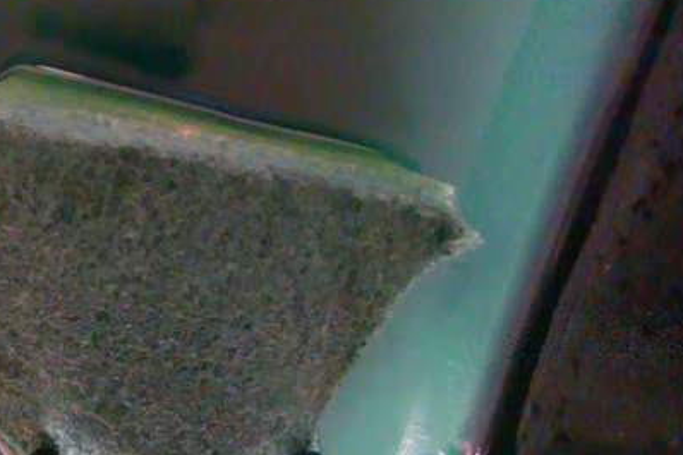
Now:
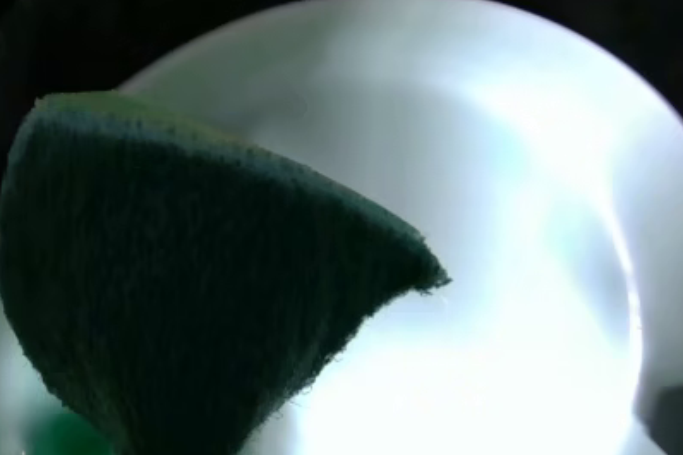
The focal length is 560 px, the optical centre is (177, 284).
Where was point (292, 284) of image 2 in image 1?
moved
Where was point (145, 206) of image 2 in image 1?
moved
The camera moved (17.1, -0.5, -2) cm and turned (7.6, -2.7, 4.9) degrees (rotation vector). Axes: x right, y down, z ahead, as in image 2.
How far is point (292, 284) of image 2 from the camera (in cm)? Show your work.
Same point in image 1: it moved, so can't triangulate
Depth by eye ≈ 7.4 cm
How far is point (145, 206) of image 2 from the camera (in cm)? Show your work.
Same point in image 1: it moved, so can't triangulate
Depth by eye ≈ 7.5 cm
